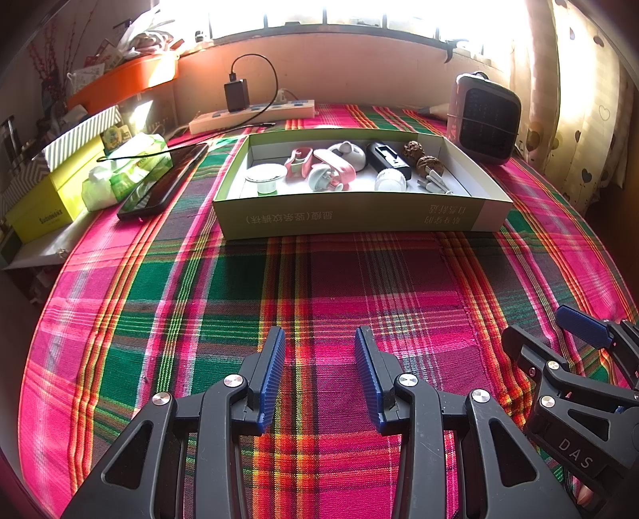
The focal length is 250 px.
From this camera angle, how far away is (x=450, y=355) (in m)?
0.118

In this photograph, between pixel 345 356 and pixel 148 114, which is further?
pixel 148 114

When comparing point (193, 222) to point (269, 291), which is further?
point (193, 222)

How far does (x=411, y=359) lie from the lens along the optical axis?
11.9cm

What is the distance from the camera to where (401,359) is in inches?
4.67

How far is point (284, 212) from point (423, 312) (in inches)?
4.29

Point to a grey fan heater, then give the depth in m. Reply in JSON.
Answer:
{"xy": [485, 119], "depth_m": 0.236}

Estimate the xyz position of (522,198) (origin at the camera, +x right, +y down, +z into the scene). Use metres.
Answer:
(0.269, -0.097, 0.233)

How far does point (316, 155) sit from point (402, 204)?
10.4 cm

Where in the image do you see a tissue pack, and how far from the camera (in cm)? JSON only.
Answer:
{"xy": [124, 171], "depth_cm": 22.7}

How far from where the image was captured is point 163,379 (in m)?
0.110

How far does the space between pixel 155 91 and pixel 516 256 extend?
683 mm

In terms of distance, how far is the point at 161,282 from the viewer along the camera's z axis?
6.10 inches

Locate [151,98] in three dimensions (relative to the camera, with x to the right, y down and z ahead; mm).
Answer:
(-366, -379, 342)

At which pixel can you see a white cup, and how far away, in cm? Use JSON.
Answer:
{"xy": [265, 175], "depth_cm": 17.4}

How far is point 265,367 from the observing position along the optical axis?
84 millimetres

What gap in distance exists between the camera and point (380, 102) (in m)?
0.488

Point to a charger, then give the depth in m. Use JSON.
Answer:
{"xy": [236, 96], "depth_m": 0.367}

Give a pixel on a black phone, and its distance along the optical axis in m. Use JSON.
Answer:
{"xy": [164, 181], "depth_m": 0.246}

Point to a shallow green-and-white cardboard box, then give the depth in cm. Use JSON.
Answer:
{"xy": [352, 218], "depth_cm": 16.7}

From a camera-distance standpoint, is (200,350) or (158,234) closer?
(200,350)

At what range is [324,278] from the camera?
0.509ft

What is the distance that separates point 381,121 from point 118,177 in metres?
0.441
